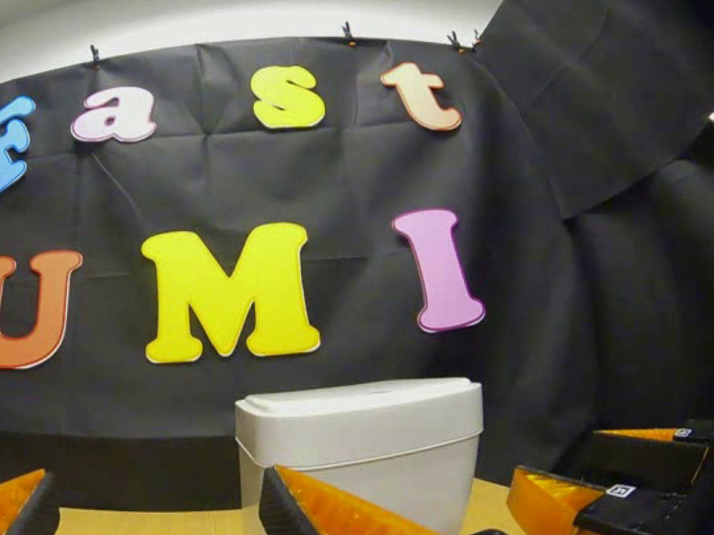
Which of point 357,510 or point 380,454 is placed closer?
point 357,510

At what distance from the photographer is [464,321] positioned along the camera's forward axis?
0.885 meters

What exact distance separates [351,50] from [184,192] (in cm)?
77.1

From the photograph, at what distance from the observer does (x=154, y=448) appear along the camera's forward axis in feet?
1.994

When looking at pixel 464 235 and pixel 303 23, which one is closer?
pixel 464 235

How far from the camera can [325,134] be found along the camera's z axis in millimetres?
1018

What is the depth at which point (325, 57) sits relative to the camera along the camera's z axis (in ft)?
3.719

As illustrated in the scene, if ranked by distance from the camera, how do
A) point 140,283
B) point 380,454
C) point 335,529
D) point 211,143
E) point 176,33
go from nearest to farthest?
point 335,529, point 380,454, point 140,283, point 211,143, point 176,33

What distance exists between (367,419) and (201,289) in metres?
0.599

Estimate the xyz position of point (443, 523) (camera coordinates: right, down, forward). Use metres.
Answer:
(0.099, 0.221, 0.284)

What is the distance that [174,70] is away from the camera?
96.0 centimetres

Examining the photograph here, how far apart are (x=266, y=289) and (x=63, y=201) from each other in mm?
509

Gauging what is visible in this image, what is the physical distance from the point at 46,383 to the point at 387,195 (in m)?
0.863

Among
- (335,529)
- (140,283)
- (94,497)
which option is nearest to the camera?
(335,529)

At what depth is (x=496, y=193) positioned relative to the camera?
98.6 cm

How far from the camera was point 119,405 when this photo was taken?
2.063ft

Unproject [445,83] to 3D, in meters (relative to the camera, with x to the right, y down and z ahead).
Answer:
(0.317, -0.585, 1.116)

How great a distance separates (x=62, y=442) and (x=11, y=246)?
0.505 metres

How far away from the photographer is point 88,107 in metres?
0.843

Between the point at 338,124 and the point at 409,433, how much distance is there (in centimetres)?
93.5

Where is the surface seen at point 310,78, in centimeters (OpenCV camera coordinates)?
(-7.3, -59.5, 108.1)

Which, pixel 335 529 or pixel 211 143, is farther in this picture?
pixel 211 143

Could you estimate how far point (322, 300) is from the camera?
33.77 inches
